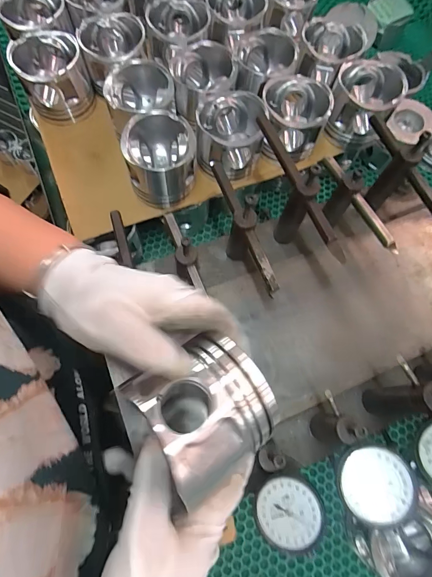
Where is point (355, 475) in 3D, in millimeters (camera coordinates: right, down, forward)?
(104, 139, 253)

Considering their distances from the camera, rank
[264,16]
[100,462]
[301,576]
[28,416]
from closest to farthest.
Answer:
[28,416]
[100,462]
[301,576]
[264,16]

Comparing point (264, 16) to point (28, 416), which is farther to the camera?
point (264, 16)

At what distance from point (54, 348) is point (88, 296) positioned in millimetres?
70

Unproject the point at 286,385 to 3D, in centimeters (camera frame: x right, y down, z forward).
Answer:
(6.7, 9.3, 32.4)

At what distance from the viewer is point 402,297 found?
366 mm

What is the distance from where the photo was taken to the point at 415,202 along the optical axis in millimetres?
422

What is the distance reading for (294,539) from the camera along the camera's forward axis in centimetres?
26.1

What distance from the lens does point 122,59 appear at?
42.3 centimetres

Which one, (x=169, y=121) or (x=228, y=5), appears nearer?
(x=169, y=121)

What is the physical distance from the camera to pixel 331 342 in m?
0.342

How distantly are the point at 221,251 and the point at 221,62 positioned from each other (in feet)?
0.921

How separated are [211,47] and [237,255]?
0.290 metres

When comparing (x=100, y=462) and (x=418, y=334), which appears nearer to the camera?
(x=100, y=462)

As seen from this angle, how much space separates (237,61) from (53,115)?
25.9 centimetres

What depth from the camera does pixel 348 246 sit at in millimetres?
387

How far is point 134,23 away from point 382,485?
0.586 meters

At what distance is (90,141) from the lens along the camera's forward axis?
466mm

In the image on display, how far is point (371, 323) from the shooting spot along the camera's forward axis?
1.153ft

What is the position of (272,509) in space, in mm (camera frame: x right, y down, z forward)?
(45, 176, 270)

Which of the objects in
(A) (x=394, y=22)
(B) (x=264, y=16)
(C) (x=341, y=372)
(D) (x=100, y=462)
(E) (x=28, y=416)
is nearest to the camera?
(E) (x=28, y=416)

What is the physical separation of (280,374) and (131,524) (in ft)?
0.603

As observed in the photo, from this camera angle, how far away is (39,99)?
43.8 centimetres
